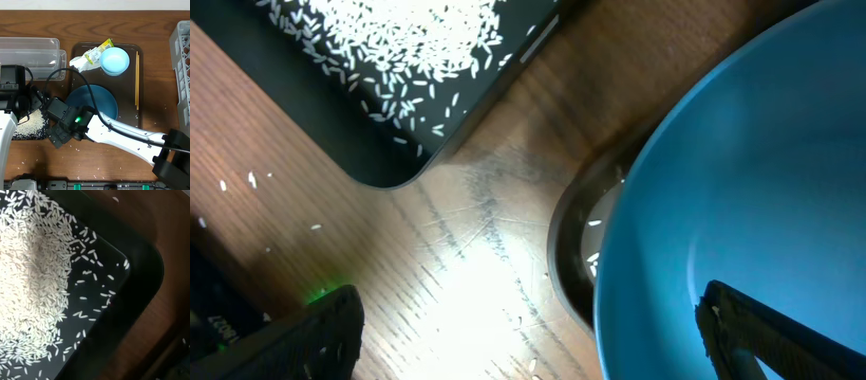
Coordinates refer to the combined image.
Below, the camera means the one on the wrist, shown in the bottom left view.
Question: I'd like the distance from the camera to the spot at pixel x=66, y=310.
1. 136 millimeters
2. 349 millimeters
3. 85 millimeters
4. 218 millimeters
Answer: 4

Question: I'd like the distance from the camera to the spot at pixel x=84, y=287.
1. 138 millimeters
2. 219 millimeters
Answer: 2

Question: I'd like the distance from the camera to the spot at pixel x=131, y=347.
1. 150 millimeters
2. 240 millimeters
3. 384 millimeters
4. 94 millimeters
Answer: 2

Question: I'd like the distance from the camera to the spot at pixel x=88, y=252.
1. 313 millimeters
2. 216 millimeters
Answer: 2

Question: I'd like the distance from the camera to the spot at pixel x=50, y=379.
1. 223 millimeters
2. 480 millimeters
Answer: 1

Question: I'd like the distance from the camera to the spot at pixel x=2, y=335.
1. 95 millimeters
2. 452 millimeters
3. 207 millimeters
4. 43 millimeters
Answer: 3

